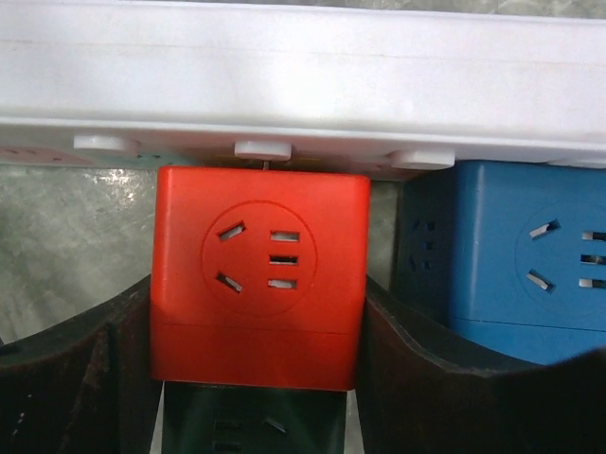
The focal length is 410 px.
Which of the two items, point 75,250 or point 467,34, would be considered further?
point 75,250

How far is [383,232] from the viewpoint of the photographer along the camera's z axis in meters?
0.176

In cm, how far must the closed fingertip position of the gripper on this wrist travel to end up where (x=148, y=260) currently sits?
5.6

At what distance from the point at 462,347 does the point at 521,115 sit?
5.2 centimetres

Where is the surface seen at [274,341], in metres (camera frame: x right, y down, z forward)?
(-0.008, 0.030, 0.109)

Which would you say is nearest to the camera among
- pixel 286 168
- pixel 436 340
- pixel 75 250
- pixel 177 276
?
pixel 436 340

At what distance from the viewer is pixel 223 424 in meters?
0.118

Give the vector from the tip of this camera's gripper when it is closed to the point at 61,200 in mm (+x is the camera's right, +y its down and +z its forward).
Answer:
(-88, -29, 19)

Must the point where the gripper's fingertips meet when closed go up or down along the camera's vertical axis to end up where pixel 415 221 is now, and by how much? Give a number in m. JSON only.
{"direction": "up", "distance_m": 0.020}

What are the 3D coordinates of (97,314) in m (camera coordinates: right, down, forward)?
(-0.049, 0.021, 0.095)

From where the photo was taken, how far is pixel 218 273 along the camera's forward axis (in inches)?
4.24

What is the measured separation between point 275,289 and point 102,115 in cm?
5.9

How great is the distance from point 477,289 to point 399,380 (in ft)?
0.137

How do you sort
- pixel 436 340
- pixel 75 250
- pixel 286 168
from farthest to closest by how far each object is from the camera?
pixel 75 250
pixel 286 168
pixel 436 340

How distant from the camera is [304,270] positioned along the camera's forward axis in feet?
0.355

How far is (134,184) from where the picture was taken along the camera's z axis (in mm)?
169

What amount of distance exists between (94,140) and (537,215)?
0.116 meters

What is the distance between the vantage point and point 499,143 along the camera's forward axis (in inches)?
3.73

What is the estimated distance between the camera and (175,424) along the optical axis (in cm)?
11.8

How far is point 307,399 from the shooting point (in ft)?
0.394

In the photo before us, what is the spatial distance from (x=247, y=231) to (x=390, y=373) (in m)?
0.048

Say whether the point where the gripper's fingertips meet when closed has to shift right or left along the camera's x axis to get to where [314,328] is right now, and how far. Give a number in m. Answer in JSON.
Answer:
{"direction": "right", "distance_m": 0.019}

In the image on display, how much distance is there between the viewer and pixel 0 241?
0.168m

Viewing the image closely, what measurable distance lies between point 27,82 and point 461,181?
0.110m

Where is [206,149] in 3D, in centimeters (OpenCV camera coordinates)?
(-2.6, -2.1, 11.0)

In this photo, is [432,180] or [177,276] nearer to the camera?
[177,276]

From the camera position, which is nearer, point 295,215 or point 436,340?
point 436,340
